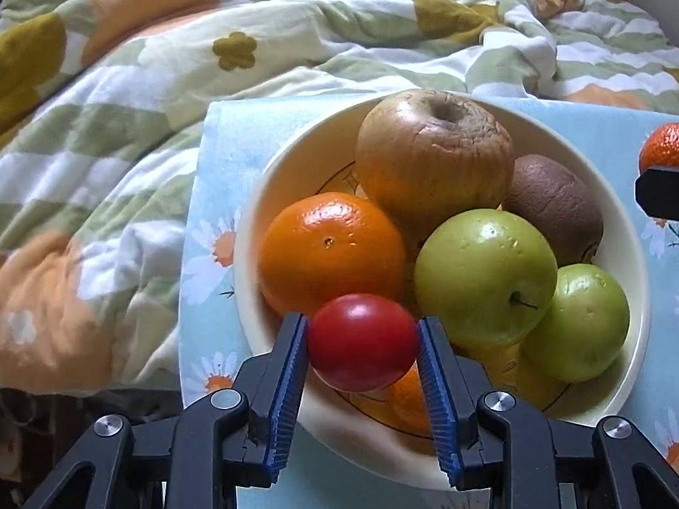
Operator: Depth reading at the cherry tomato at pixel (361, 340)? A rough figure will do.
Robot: 10 cm
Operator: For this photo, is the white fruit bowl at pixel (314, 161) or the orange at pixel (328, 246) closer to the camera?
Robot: the orange
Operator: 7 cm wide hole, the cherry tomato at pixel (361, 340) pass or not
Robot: yep
